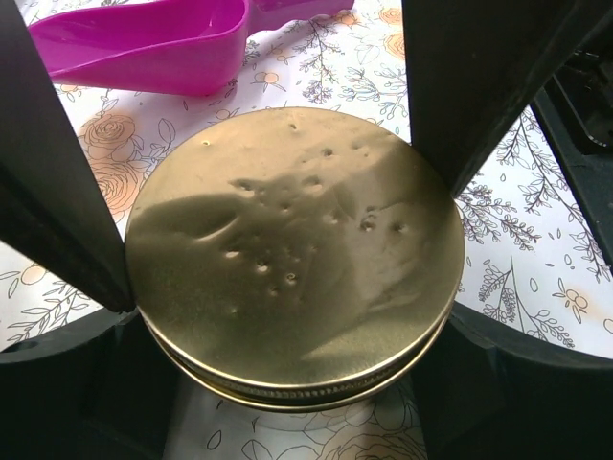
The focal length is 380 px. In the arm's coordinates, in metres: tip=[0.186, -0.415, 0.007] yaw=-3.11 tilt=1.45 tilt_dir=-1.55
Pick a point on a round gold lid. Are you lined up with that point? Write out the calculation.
Round gold lid: at (294, 239)
Where the gripper would land if it went straight down: (295, 279)
Error right in the image: about -0.003 m
Error up in the image: about -0.021 m (measured parallel to the ground, though from here the point appears above the landing spot)
Image right, in the arm's axes = (cos(yaw), sin(yaw)) = (cos(-3.11), sin(-3.11)) = (-1.000, -0.032)
Image up, in the arm's axes = (-sin(yaw), cos(yaw)) = (0.032, -1.000)
Move = error right * image right + error up * image up = -0.003 * (-1.000, -0.032) + (-0.021) * (0.032, -1.000) = (0.002, 0.021) m
Goal = tip + move = (0.186, -0.415) + (0.002, 0.021) = (0.188, -0.394) m
Length of the move = sqrt(0.002^2 + 0.021^2) = 0.021 m
Lined up (within 0.02 m)? 0.021 >= 0.02, so no
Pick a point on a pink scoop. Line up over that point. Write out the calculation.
Pink scoop: at (170, 47)
Where the gripper would land if it went straight down: (295, 279)
Error right in the image: about -0.058 m
Error up in the image: about 0.094 m
Image right, in the arm's axes = (cos(yaw), sin(yaw)) = (cos(-3.11), sin(-3.11)) = (-1.000, -0.032)
Image up, in the arm's axes = (-sin(yaw), cos(yaw)) = (0.032, -1.000)
Move = error right * image right + error up * image up = -0.058 * (-1.000, -0.032) + 0.094 * (0.032, -1.000) = (0.061, -0.092) m
Goal = tip + move = (0.186, -0.415) + (0.061, -0.092) = (0.247, -0.507) m
Length of the move = sqrt(0.061^2 + (-0.092)^2) = 0.110 m
Lined up already (within 0.02 m)? 0.110 >= 0.02, so no
